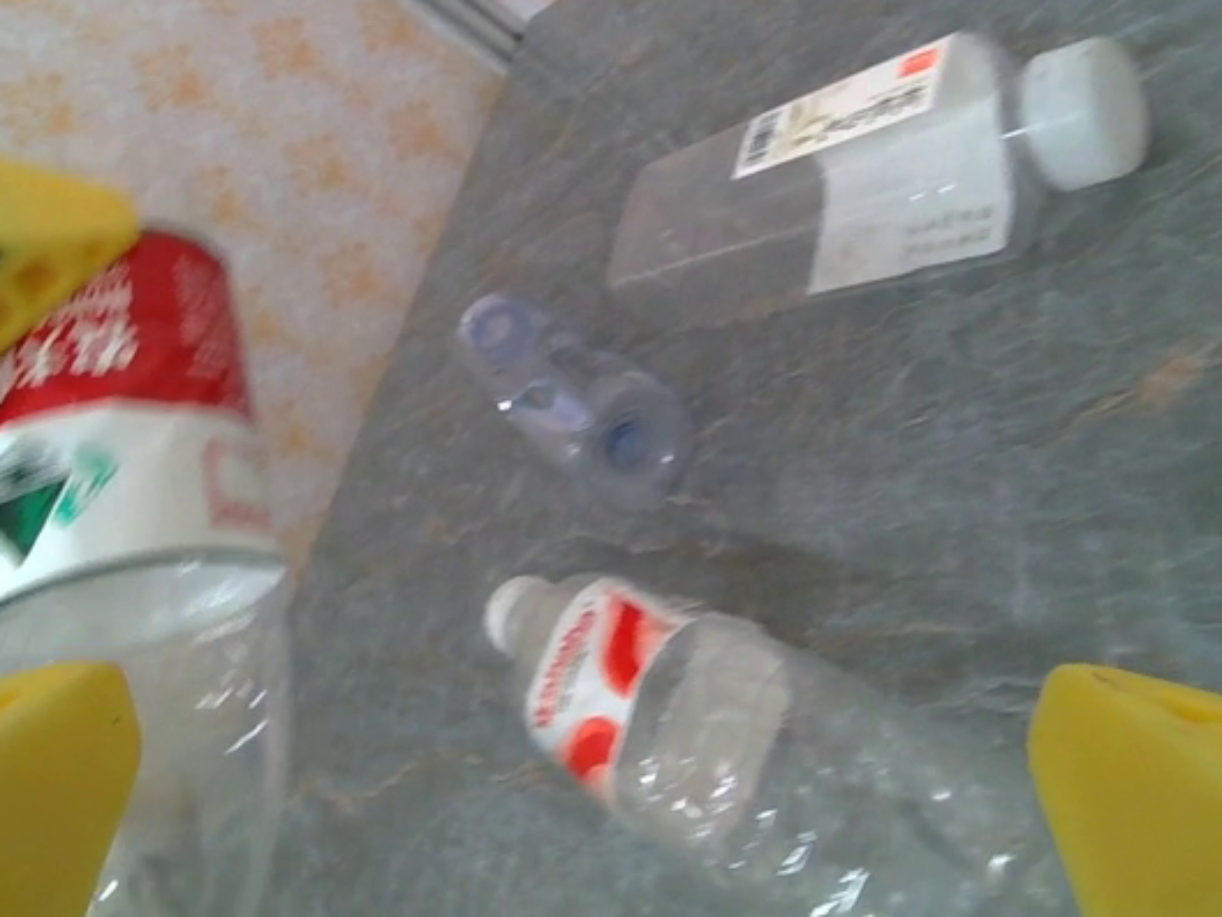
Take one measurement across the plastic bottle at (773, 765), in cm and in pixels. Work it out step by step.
True span ≈ 5.7 cm
Edge pixels: (715, 877), (826, 665)
Span in the image = √((826 - 715)² + (877 - 665)²) = 239 px
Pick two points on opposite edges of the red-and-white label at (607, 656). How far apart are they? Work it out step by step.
True span ≈ 5.5 cm
Edge pixels: (561, 763), (636, 591)
Span in the image = √((636 - 561)² + (763 - 591)²) = 188 px
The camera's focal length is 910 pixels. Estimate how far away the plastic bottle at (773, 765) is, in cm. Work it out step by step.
Distance from the camera = focal length × true span / span in the image = 910 × 5.7 / 239 = 21.7 cm
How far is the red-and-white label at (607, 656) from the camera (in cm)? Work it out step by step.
Distance from the camera = focal length × true span / span in the image = 910 × 5.5 / 188 = 26.6 cm
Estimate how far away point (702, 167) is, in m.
0.358
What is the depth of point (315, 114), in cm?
73.8
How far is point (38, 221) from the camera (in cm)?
20.2
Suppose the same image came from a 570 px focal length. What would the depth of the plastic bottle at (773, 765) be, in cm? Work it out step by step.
Distance from the camera = focal length × true span / span in the image = 570 × 5.7 / 239 = 13.6 cm
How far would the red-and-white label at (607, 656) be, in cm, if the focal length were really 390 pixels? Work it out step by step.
Distance from the camera = focal length × true span / span in the image = 390 × 5.5 / 188 = 11.4 cm
